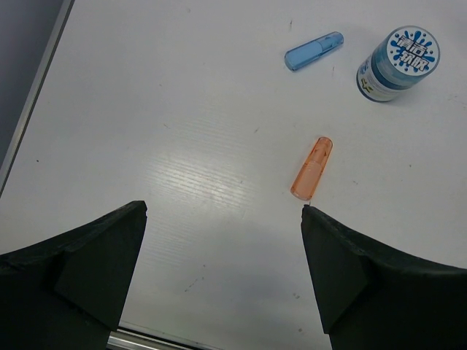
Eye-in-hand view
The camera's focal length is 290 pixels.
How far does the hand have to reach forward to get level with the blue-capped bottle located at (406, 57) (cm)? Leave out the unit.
22.3
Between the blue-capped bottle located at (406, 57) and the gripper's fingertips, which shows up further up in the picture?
the blue-capped bottle located at (406, 57)
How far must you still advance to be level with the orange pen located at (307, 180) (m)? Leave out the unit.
0.141
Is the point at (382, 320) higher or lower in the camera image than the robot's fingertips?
lower
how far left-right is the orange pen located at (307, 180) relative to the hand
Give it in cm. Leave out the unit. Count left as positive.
-9.6
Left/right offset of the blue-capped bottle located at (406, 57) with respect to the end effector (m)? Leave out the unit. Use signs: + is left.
-0.196
